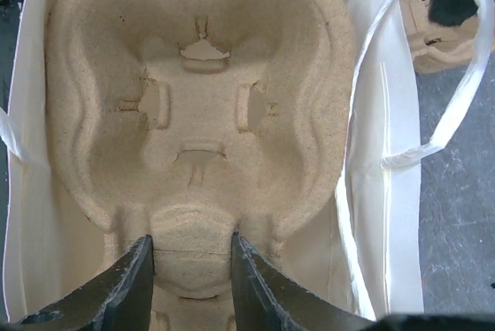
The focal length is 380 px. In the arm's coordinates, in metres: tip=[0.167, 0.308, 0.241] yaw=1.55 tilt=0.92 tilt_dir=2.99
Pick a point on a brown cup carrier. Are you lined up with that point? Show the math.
Brown cup carrier: pixel (439, 43)
Spot straight below the gripper: (192, 244)
Gap right in the picture ≈ 0.276 m
Gap up in the picture ≈ 0.178 m
Picture right, in the arm's axes = (cos(yaw), sin(yaw)) = (cos(1.55), sin(1.55)) = (0.021, 1.000)
Picture up, in the arm's axes = (-sin(yaw), cos(yaw)) = (-1.000, 0.021)
Move = gap right × picture right + gap up × picture up = 0.276 × (0.021, 1.000) + 0.178 × (-1.000, 0.021) = (-0.172, 0.280) m
Target = tip + move = (0.167, 0.308) + (-0.172, 0.280) = (-0.005, 0.588) m
Distance to move = √((-0.172)² + 0.280²) = 0.329 m
Lined up (within 0.02 m)? 0.329 ≥ 0.02, so no
